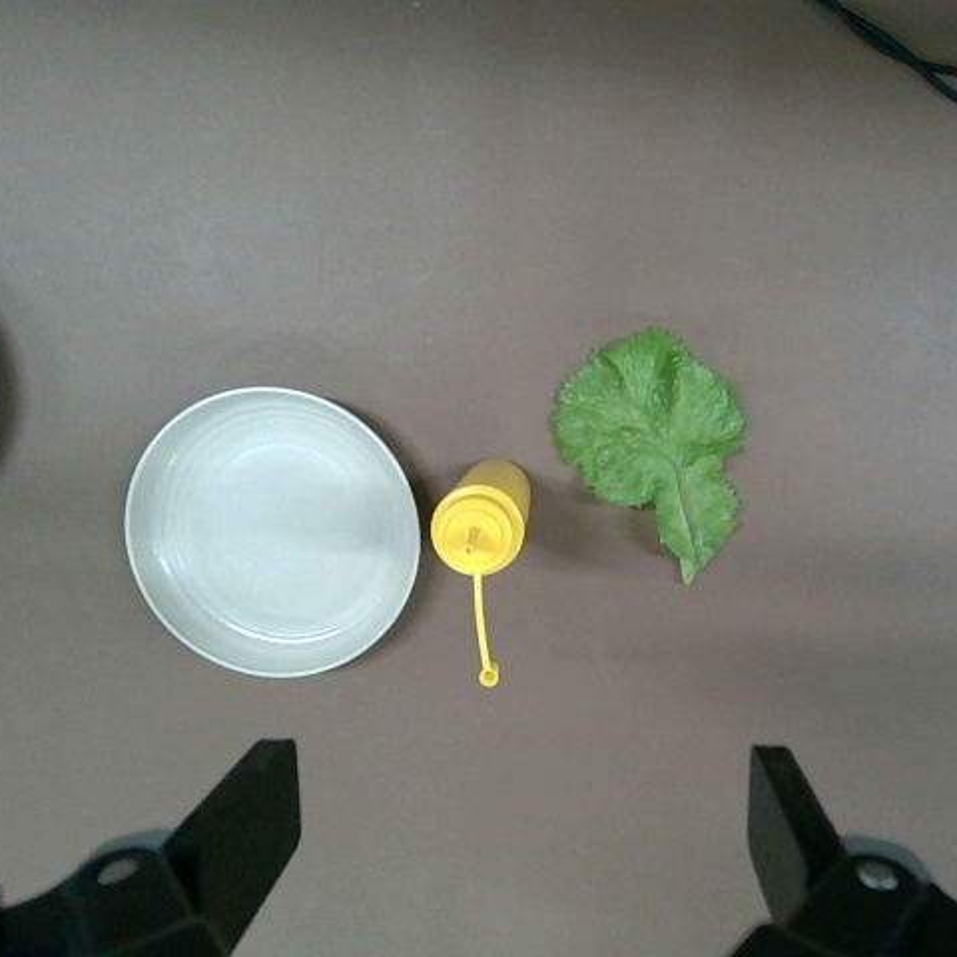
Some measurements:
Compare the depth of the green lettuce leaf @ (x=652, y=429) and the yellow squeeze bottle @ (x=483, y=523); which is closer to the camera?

the yellow squeeze bottle

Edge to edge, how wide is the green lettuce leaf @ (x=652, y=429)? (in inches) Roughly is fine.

6 in

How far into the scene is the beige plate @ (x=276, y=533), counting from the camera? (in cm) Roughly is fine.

53 cm

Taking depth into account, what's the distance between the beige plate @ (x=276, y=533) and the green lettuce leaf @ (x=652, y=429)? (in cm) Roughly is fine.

27 cm

